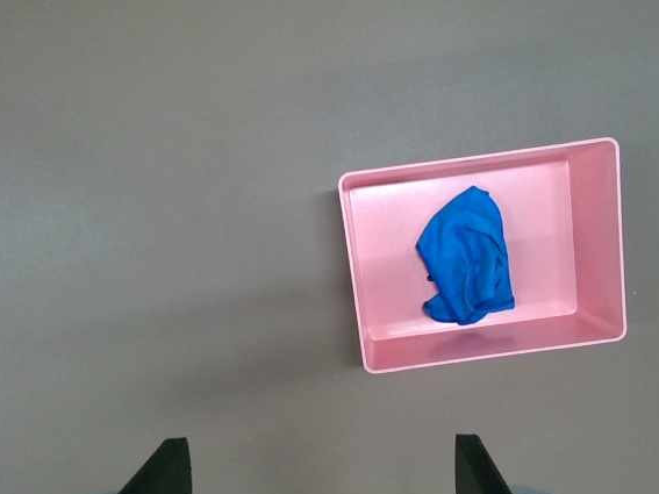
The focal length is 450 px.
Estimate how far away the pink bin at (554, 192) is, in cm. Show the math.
Real span ≈ 33.1 cm
Edges: (352, 274), (621, 238)
Span in the image = √((621 - 352)² + (274 - 238)²) = 271 px
Depth = focal length × real span / span in the image = 450 × 33.1 / 271 = 55.0 cm
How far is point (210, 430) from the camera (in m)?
0.662
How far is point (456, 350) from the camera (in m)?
0.572
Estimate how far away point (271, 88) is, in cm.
58.5
